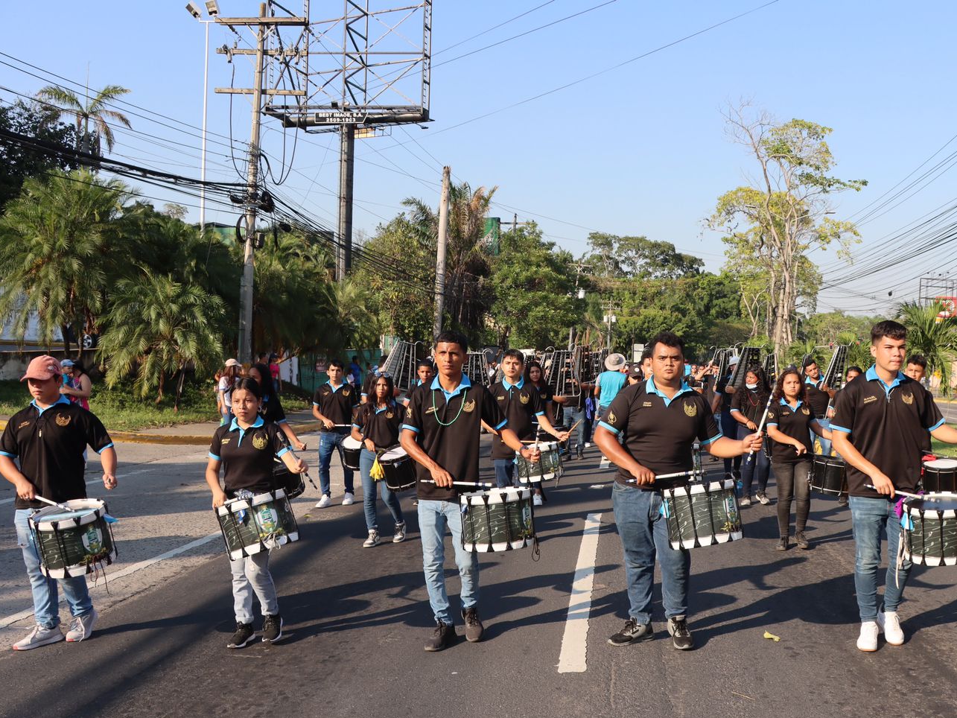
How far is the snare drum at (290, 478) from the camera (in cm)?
644.9
